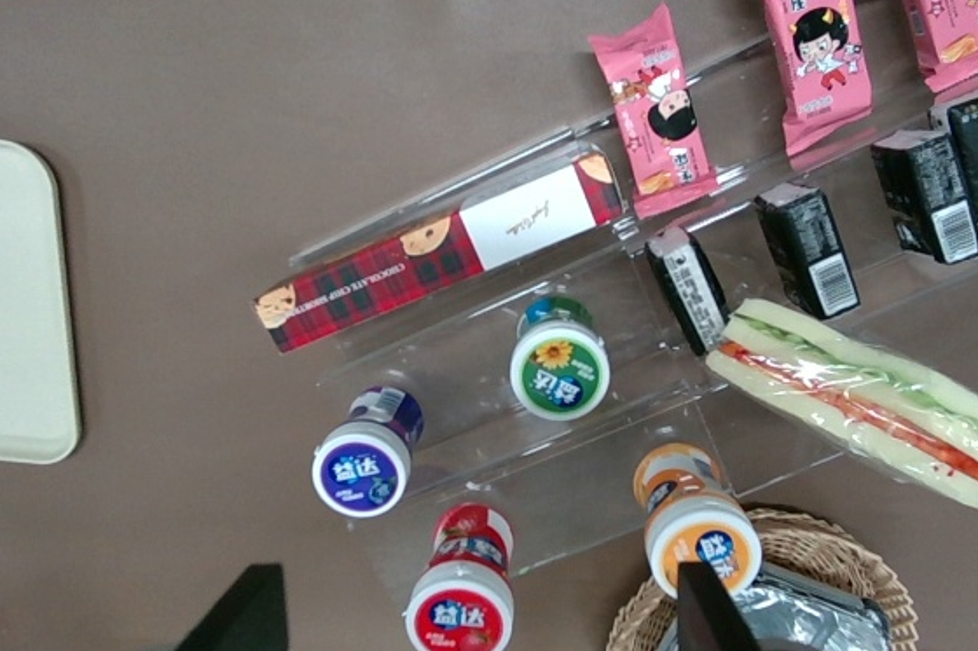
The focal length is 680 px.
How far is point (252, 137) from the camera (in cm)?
50.3
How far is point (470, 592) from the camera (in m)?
0.338
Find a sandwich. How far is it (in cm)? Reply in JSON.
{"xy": [877, 402], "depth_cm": 32.0}
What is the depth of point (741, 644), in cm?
10.6
